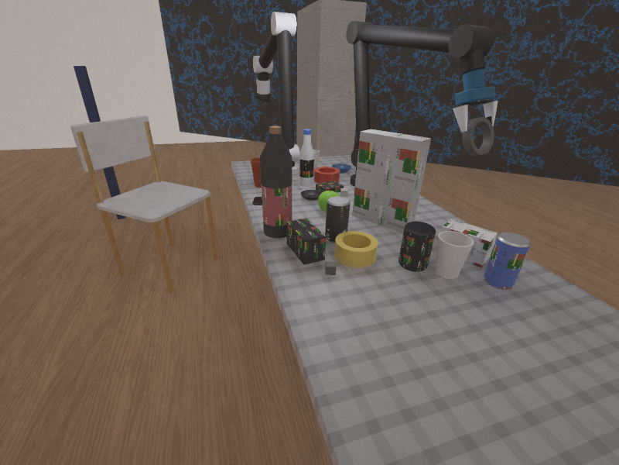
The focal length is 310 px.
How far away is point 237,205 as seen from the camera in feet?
9.237

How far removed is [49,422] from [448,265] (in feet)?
4.618

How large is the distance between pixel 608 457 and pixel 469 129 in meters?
0.708

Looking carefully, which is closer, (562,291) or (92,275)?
(562,291)

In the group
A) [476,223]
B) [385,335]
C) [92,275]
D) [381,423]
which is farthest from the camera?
[476,223]

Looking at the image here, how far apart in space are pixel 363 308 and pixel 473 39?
706 millimetres

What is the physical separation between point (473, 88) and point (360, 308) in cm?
62.7

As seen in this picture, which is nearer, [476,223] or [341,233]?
[341,233]

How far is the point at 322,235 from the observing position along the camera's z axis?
31.47 inches

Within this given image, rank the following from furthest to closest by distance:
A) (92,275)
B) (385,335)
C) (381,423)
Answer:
1. (92,275)
2. (385,335)
3. (381,423)

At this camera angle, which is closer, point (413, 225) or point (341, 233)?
point (413, 225)

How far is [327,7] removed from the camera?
2.080 meters

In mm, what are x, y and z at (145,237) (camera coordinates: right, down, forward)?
(-1187, 36, 2258)

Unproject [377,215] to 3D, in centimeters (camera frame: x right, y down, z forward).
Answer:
(22.1, -5.7, 101.7)

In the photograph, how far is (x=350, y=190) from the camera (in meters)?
1.314

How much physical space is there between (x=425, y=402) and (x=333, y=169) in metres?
1.094

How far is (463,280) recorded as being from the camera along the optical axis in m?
0.764

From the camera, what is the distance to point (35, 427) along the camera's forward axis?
3.506ft

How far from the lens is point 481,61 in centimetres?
79.6

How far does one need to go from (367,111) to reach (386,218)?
51.5cm

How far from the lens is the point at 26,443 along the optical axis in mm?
1022

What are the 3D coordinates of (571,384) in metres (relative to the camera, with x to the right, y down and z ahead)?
(0.431, 0.250, 0.512)

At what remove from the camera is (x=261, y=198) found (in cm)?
118.2
